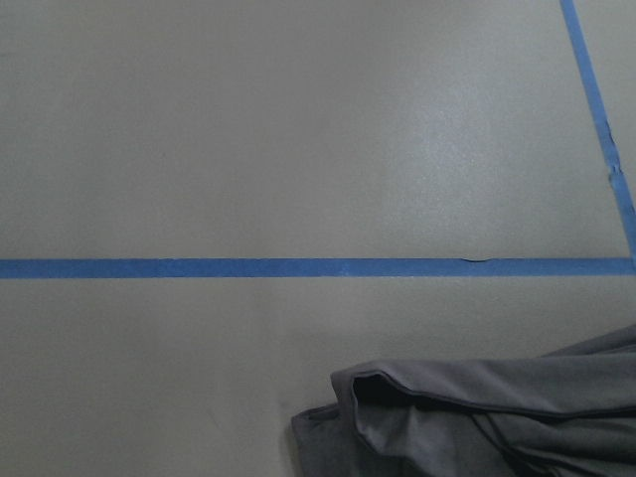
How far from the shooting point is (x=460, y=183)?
0.269 m

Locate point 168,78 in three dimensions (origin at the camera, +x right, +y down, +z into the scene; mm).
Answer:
(-91, -99, 279)

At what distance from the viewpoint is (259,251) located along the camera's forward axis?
0.810ft

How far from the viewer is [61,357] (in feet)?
0.726

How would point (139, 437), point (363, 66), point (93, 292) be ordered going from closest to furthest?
point (139, 437) → point (93, 292) → point (363, 66)

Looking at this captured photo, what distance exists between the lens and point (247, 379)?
0.225 meters

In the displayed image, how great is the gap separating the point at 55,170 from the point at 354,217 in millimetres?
167

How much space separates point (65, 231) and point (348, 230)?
0.492ft

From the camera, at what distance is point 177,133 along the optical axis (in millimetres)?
267

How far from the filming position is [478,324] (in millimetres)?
241

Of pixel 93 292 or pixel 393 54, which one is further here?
pixel 393 54

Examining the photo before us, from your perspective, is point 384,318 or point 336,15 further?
point 336,15

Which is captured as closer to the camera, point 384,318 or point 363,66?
point 384,318

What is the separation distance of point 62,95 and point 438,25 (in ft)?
0.789

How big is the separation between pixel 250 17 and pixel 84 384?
23.7cm

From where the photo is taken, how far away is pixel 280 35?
295 mm

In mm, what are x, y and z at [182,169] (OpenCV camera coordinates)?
(-76, -40, 260)

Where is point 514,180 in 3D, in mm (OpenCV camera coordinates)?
(115, -36, 272)

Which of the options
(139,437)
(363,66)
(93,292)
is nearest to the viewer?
(139,437)

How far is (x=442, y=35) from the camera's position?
0.305 m

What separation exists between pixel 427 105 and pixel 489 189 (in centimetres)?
6.4

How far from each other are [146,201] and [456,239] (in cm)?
17.2

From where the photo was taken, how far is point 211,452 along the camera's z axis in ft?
0.697
